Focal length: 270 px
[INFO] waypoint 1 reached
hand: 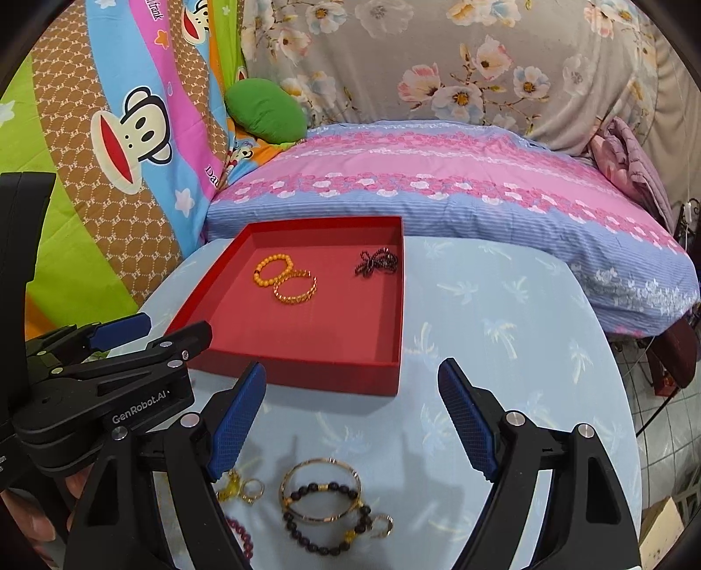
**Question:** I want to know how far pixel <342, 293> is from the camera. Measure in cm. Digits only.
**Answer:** 32.5

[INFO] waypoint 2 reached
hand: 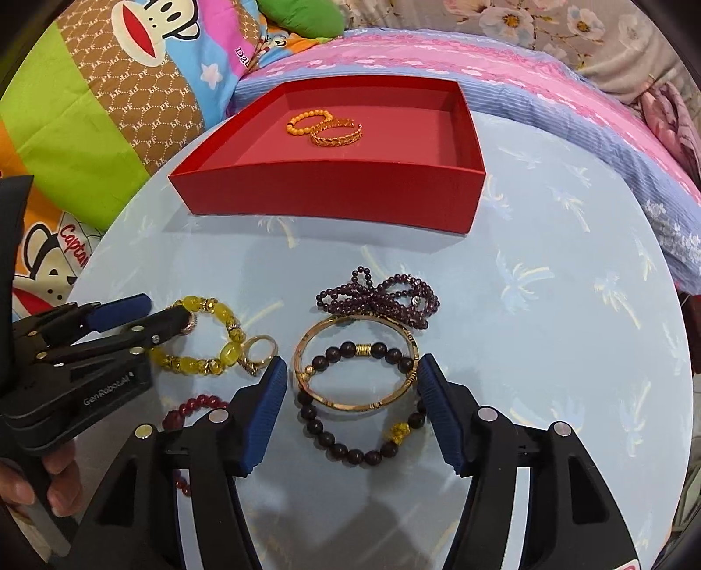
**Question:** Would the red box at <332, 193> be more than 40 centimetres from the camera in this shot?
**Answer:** No.

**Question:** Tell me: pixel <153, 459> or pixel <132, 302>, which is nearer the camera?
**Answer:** pixel <153, 459>

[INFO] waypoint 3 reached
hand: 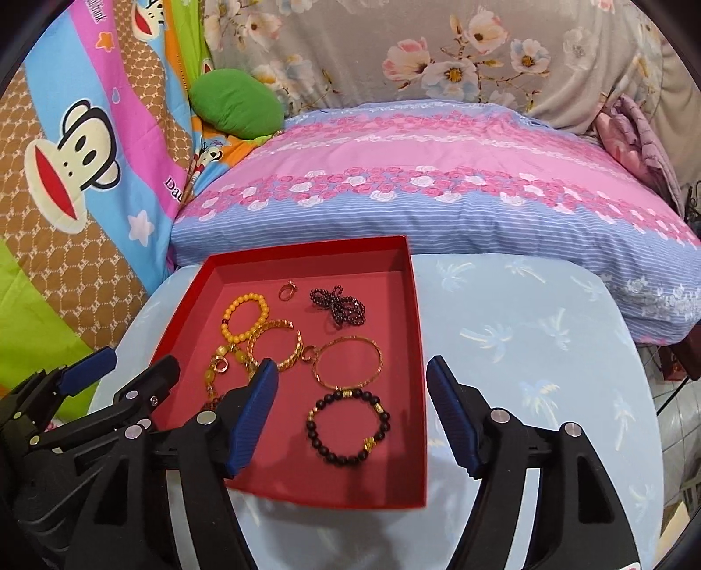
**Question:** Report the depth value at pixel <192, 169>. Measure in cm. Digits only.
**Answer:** 50.1

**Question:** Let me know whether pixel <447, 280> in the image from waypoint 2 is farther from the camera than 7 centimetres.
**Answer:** Yes.

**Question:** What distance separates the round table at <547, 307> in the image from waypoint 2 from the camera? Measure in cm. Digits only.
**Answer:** 13.5

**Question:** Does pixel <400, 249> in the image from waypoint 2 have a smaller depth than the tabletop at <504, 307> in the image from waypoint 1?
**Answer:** Yes.

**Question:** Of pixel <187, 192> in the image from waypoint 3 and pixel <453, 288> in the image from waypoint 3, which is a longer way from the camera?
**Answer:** pixel <187, 192> in the image from waypoint 3

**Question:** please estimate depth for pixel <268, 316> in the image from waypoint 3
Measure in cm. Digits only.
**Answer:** 28.3

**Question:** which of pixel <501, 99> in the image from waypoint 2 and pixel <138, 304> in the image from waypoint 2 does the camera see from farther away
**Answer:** pixel <501, 99> in the image from waypoint 2

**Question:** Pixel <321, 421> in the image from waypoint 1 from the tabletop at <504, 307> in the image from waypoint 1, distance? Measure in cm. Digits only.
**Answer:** 23.1

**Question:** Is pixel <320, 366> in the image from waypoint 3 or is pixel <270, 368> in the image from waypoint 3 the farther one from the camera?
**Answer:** pixel <320, 366> in the image from waypoint 3

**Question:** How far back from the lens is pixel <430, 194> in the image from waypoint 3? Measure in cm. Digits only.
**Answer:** 35.3

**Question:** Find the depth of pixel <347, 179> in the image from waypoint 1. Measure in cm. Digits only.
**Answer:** 52.7

